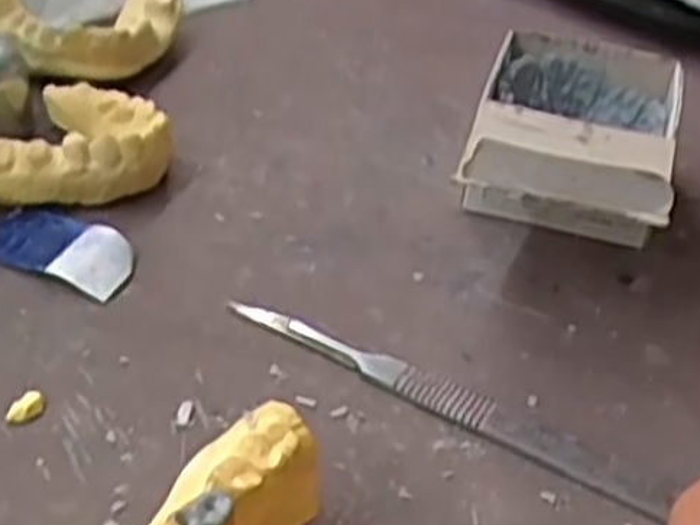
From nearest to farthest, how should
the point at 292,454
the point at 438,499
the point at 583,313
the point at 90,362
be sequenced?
the point at 292,454
the point at 438,499
the point at 90,362
the point at 583,313

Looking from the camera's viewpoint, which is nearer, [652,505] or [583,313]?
[652,505]

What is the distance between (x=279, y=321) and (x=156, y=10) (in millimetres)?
151

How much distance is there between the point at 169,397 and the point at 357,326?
0.176ft

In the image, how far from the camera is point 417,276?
29.8 cm

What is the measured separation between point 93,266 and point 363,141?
4.26 inches

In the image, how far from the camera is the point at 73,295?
27.7 cm

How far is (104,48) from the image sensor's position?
349mm

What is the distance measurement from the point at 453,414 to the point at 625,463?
4.0cm

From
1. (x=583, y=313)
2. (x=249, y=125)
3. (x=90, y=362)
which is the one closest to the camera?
(x=90, y=362)

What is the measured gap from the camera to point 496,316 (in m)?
0.287

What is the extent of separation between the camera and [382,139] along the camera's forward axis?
355 millimetres

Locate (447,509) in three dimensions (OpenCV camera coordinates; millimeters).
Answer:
(21, 52, 231)

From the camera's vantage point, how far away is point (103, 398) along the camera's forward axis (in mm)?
250

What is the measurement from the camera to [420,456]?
0.803ft

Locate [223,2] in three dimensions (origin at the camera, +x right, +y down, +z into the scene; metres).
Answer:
(-0.049, -0.100, 0.428)

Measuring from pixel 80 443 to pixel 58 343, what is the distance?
0.034 metres

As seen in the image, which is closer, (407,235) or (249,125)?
(407,235)

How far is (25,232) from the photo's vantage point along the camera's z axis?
293 millimetres

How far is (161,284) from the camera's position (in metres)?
0.285

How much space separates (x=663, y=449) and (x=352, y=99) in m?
0.173

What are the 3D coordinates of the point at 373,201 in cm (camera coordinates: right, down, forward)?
(0.7, -1.8, 32.8)

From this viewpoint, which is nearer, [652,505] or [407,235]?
[652,505]
